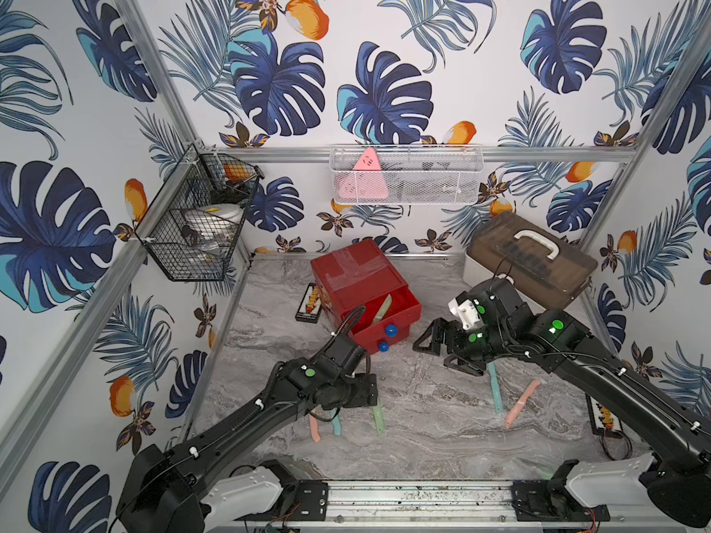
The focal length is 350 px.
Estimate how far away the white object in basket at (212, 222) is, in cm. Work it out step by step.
Real span ≈ 12.8 cm
Edges: (184, 222), (240, 222)
Span in the image = 240 - 184 = 56 px
Depth = focal length × real span / span in the image = 350 × 12.8 / 56 = 80.0 cm
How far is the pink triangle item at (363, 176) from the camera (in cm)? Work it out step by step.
Real span ≈ 11.6 cm
Edges: (363, 153), (363, 199)
Span in the image = 199 - 153 = 46 px
Depth = focal length × real span / span in the image = 350 × 11.6 / 46 = 88.3 cm
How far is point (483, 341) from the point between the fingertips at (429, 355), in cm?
14.5
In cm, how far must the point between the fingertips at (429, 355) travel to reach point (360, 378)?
15.3
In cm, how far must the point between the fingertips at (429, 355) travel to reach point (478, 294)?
20.8
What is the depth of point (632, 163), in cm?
95.3
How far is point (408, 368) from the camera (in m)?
0.967
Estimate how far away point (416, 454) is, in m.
0.828
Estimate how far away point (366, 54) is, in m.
0.784
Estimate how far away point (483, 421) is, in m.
0.875
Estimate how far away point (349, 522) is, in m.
0.741
